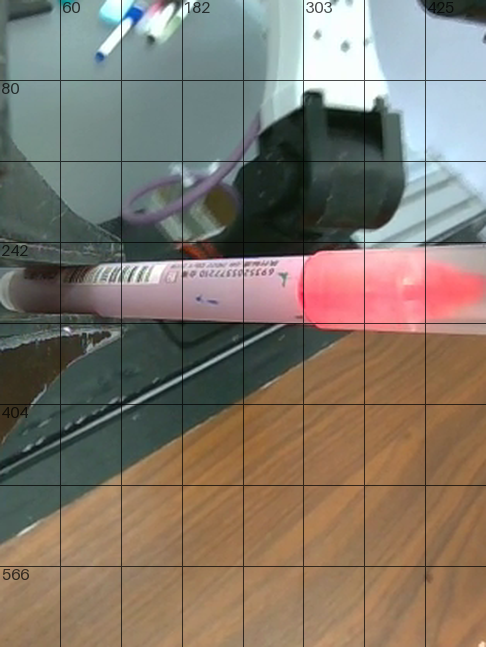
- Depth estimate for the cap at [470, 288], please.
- 8 cm
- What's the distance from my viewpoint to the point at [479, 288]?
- 8 cm
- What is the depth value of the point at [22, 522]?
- 31 cm
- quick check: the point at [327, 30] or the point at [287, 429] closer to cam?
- the point at [327, 30]
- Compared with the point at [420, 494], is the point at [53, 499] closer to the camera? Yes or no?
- yes
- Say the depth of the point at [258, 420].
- 40 cm
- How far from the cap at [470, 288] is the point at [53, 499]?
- 29 cm
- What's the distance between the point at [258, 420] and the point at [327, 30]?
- 24 cm
